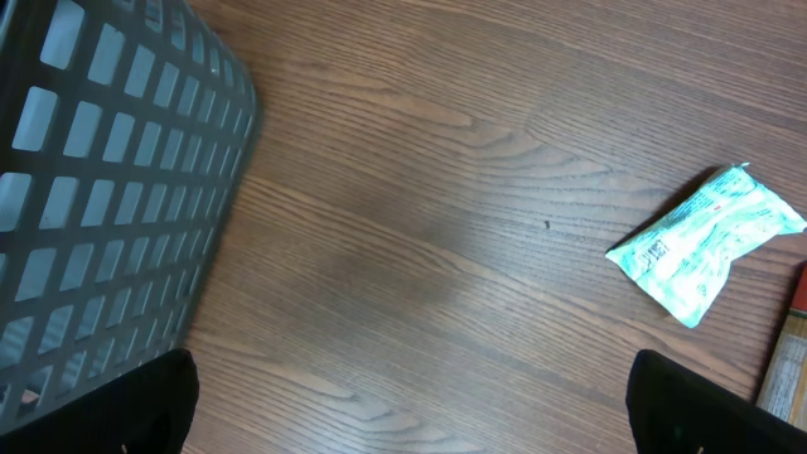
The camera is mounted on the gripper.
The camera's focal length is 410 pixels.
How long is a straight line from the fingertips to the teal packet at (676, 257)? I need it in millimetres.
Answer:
I'd put it at 333 millimetres.
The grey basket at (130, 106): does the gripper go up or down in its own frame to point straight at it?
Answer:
In the gripper's own frame, the vertical direction toward the grey basket at (130, 106) is up.
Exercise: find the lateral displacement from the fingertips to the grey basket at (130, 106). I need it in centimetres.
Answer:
Roughly 14.7 centimetres to the left for the grey basket at (130, 106).
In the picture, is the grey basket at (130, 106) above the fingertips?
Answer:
Yes.
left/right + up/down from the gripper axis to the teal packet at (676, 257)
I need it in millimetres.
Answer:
To center the teal packet at (676, 257) on the tool axis, the gripper moves 226 millimetres to the right and 99 millimetres down.
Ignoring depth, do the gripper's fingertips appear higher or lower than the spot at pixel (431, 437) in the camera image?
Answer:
The gripper's fingertips are higher in the camera image.
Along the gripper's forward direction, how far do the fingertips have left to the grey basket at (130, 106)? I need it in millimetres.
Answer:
Approx. 153 millimetres.
